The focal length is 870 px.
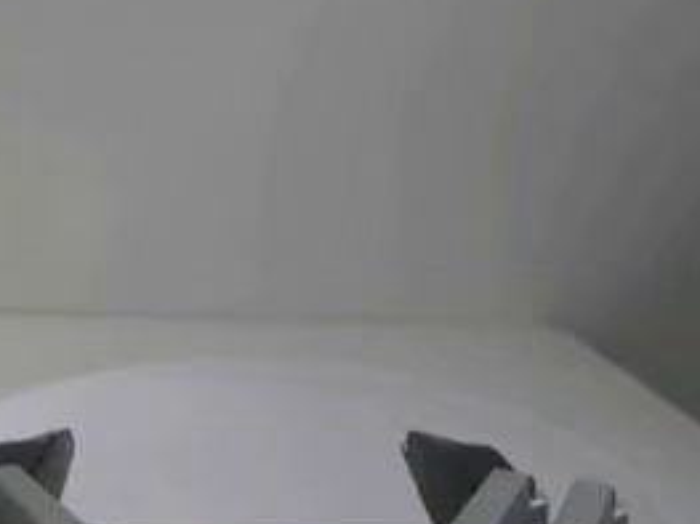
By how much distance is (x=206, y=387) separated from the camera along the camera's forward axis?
492 millimetres

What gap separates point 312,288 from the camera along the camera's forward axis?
0.714 metres

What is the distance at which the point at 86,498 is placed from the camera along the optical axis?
388mm

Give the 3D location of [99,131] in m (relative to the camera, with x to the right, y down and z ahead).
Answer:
(-0.195, -0.101, 0.653)

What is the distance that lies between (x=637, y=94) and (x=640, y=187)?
7.4cm

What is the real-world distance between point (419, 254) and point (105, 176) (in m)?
0.259

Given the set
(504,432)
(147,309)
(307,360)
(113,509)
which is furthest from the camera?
(147,309)

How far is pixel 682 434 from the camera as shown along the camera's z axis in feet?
1.782

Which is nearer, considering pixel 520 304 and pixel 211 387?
pixel 211 387

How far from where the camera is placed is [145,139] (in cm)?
66.1

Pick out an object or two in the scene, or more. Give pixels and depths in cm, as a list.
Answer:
- flat white plate (246, 410): 49.1 cm

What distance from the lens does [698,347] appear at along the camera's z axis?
0.786 metres

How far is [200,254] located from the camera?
2.265 ft

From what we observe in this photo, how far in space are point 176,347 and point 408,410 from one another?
204 mm

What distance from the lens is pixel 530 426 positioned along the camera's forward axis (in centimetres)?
46.5

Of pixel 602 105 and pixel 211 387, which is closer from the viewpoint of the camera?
pixel 211 387

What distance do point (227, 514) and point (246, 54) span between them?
0.382m

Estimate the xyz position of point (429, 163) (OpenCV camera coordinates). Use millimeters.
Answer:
(59, -78, 707)
